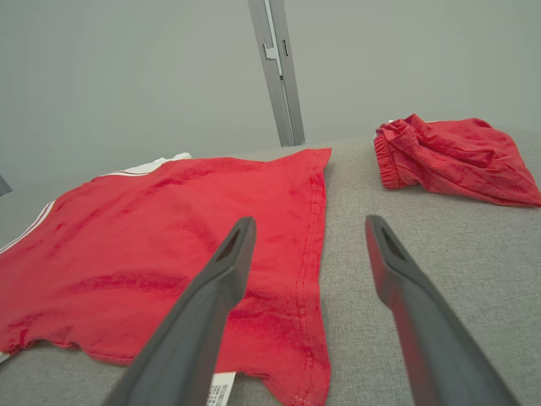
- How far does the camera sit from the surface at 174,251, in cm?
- about 26.7 cm
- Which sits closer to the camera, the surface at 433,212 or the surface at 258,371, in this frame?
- the surface at 258,371
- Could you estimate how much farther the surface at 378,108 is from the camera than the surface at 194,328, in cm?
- about 57.3 cm
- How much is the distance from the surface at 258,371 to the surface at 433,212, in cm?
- about 20.7 cm
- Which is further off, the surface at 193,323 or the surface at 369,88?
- the surface at 369,88
